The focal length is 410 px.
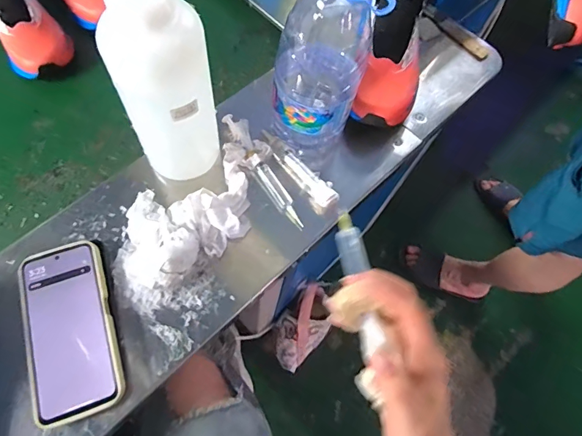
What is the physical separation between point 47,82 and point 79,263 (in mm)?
317

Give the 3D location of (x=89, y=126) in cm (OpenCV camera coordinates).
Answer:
(-29.8, -13.7, 58.1)

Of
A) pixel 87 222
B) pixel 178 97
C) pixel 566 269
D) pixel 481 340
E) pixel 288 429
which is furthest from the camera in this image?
pixel 481 340

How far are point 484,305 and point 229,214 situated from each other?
40.78 inches

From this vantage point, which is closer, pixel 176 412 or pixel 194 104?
pixel 194 104

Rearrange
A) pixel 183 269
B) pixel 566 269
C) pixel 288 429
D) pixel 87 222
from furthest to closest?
pixel 288 429 → pixel 566 269 → pixel 87 222 → pixel 183 269

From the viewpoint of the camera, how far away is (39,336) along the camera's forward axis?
17.43 inches

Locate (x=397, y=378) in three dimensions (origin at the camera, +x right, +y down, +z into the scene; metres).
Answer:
(0.066, 0.100, 0.269)

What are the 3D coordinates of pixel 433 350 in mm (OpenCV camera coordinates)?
(101, 94, 305)

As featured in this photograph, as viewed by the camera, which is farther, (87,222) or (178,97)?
(87,222)

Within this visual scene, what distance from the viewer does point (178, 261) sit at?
435 millimetres

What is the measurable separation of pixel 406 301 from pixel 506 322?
1.107 meters

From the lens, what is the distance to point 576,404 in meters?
1.167

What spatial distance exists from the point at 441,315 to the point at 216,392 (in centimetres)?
89.5

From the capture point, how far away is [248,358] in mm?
1154

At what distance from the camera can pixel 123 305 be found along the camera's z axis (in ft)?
1.480

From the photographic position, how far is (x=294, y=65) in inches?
17.19

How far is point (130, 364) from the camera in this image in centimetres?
43.8

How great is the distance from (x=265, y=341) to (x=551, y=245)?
74.2 cm

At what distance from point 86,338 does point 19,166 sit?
0.258m

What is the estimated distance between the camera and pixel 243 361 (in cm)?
115.5

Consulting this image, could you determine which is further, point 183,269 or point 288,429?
point 288,429

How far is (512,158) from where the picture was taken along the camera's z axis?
4.585 ft
